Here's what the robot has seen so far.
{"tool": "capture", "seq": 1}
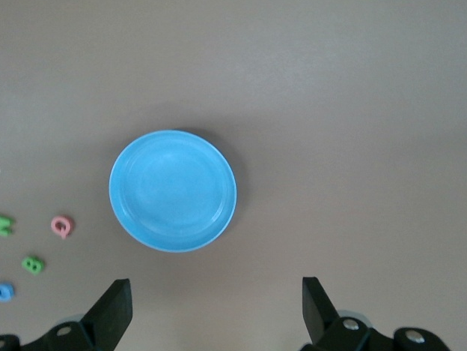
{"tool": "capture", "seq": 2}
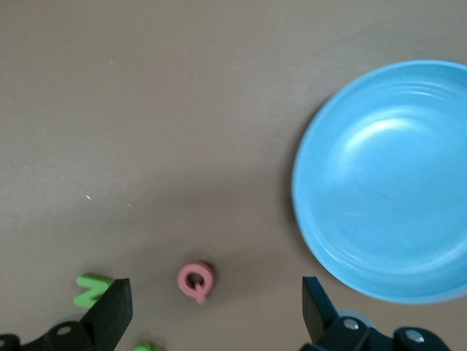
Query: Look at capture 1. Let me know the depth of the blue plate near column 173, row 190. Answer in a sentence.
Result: The depth of the blue plate near column 173, row 190 is 18.5 inches.
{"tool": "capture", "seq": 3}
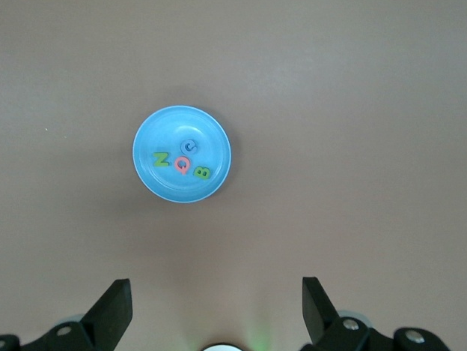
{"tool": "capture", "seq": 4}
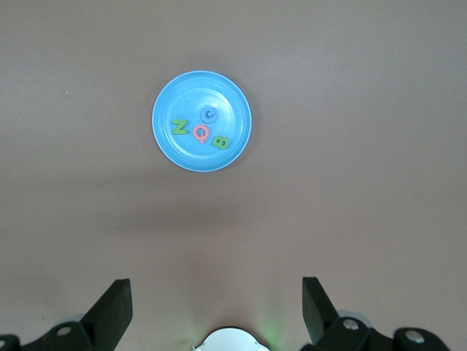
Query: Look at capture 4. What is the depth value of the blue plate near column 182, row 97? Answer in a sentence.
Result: The blue plate near column 182, row 97 sits 23.1 inches from the camera.
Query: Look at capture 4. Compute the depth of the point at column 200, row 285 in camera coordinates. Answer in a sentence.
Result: The point at column 200, row 285 has a depth from the camera of 26.7 inches.
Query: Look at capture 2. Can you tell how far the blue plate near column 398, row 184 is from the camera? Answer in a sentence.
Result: The picture puts the blue plate near column 398, row 184 at a depth of 10.0 inches.
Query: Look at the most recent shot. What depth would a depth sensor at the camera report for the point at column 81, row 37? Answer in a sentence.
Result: The point at column 81, row 37 is at a depth of 22.7 inches.
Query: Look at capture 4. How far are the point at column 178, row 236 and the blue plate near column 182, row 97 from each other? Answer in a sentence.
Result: Taking depth into account, the point at column 178, row 236 and the blue plate near column 182, row 97 are 12.0 inches apart.
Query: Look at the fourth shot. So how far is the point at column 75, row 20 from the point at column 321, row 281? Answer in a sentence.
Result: The Euclidean distance from the point at column 75, row 20 to the point at column 321, row 281 measures 29.9 inches.
